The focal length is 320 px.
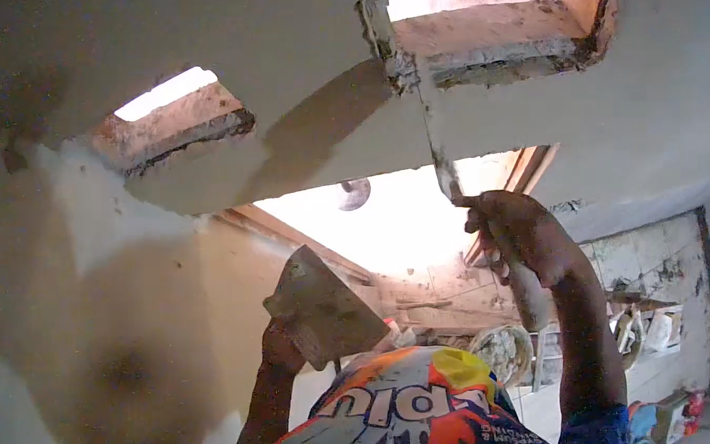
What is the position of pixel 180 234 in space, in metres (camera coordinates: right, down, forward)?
(-0.385, 0.029, 0.639)

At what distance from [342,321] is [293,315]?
0.260ft

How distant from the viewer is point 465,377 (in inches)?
15.15

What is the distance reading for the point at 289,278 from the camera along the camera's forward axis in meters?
0.546

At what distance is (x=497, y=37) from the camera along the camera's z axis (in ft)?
1.175

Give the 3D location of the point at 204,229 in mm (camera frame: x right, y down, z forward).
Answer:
(-367, 21, 730)

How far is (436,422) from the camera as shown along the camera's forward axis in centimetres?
26.2

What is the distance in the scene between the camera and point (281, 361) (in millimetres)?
473

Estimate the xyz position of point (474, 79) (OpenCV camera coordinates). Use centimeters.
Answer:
(16.8, -18.8, 38.5)

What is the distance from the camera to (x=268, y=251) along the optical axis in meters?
0.986

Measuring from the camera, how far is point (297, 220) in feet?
7.875

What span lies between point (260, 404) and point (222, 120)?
0.450 meters

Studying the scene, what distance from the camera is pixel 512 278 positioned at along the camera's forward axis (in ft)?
0.966

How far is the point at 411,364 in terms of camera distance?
41.0cm
